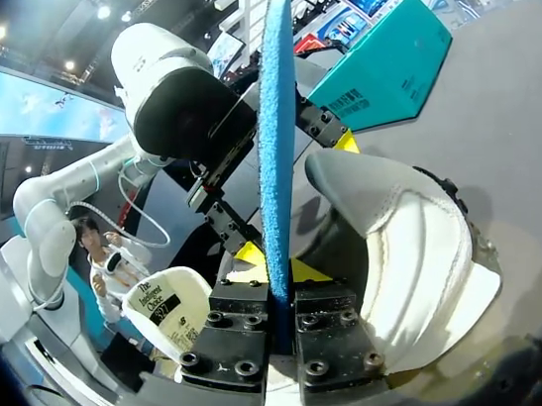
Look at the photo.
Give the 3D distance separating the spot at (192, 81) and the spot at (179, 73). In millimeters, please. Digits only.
12
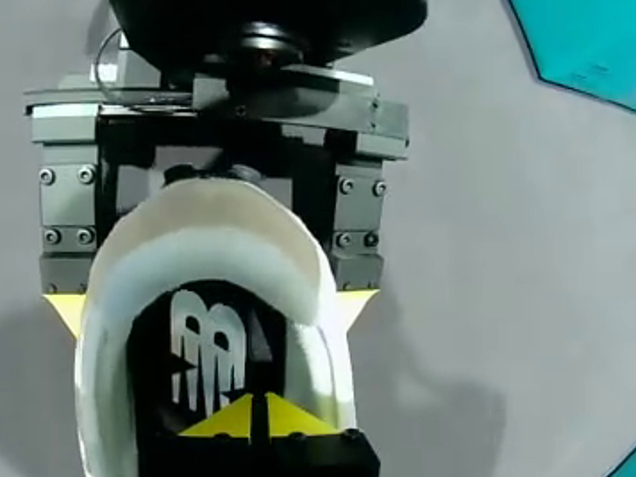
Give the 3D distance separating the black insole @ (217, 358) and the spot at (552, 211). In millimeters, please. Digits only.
247
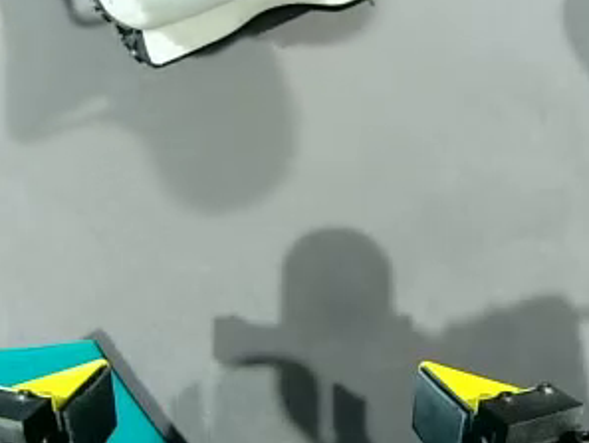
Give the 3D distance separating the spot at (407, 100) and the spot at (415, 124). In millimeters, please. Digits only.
20
